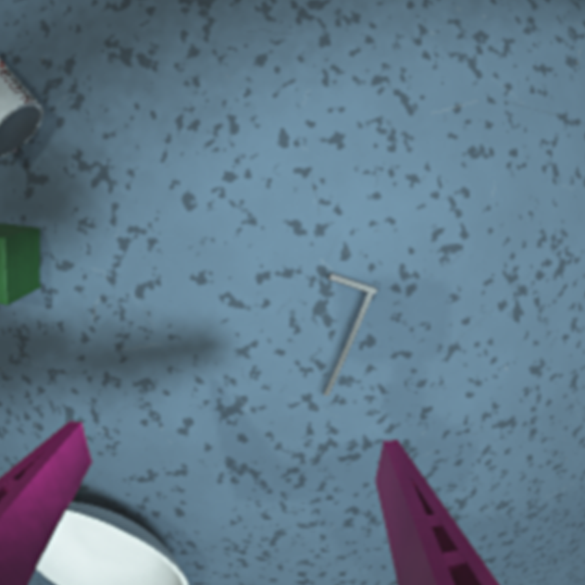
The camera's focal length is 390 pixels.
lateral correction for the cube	Left
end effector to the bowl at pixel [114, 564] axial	9.0 cm
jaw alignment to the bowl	Left: 12.0 cm; down: 21.3 cm
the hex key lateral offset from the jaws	Right: 4.8 cm
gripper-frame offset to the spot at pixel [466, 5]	Right: 10.4 cm; up: 16.2 cm; forward: 9.8 cm
